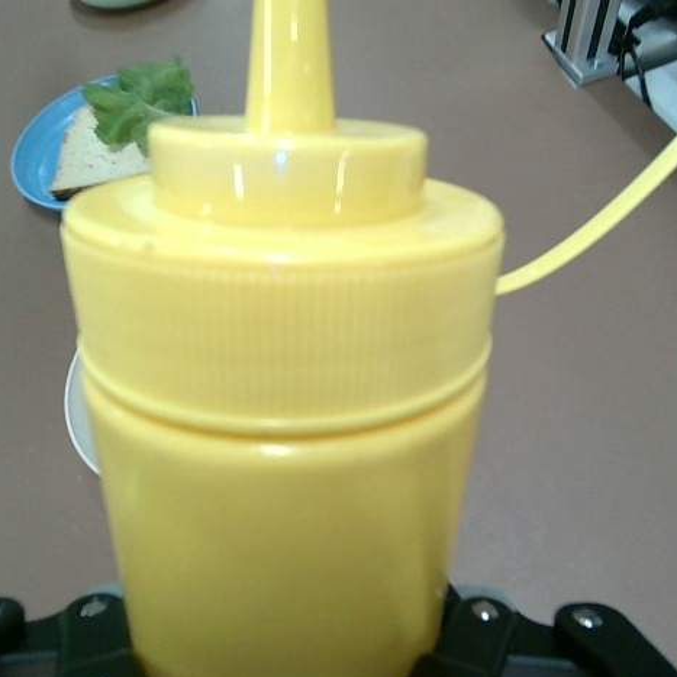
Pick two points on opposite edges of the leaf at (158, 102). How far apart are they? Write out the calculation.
Actual size ≈ 10.6 cm
Edges: (98, 121), (192, 92)
Apparent size = √((192 - 98)² + (121 - 92)²) = 98 px
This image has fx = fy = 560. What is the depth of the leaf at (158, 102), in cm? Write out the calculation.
Distance = focal length · actual size / apparent size = 560 · 10.6 / 98 = 60.6 cm
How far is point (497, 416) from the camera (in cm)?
39.4
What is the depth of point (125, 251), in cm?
6.2
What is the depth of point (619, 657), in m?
0.095
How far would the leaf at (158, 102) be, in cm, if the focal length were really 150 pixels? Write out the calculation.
Distance = focal length · actual size / apparent size = 150 · 10.6 / 98 = 16.2 cm
